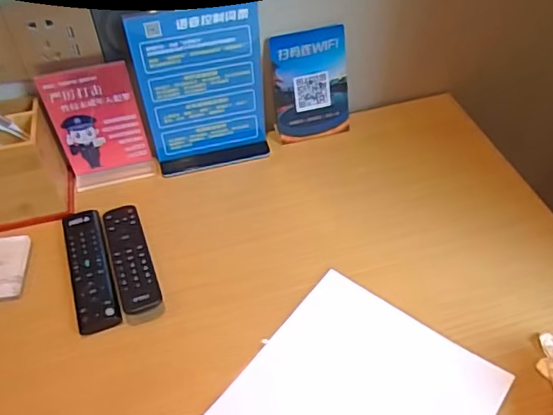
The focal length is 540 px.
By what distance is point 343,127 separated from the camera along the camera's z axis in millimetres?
732

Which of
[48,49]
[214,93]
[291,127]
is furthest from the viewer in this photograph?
[291,127]

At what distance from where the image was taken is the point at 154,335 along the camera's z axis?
56.4cm

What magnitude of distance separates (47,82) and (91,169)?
135mm

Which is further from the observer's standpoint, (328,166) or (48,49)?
(328,166)

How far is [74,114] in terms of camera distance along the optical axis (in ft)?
2.097

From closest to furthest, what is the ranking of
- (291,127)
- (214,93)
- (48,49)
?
(48,49) < (214,93) < (291,127)

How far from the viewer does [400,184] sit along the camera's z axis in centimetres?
66.5

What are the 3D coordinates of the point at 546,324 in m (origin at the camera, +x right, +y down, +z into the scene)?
(0.273, 0.119, 0.541)

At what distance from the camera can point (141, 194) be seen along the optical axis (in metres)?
0.681

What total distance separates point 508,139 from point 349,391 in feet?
1.643

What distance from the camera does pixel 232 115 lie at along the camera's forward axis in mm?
688

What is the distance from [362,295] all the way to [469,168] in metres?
0.223

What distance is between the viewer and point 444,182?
2.133ft

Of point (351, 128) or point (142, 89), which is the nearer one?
point (142, 89)

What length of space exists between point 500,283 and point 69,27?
0.542 metres

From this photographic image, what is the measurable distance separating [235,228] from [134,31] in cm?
25.2

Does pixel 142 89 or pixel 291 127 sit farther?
pixel 291 127

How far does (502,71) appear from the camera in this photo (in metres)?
0.789

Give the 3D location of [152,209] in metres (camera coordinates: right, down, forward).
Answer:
(-0.153, 0.002, 0.663)

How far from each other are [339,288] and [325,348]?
0.068 meters

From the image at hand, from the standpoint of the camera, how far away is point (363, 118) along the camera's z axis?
2.428 feet

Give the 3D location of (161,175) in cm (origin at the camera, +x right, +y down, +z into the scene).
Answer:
(-15.3, -4.3, 71.3)
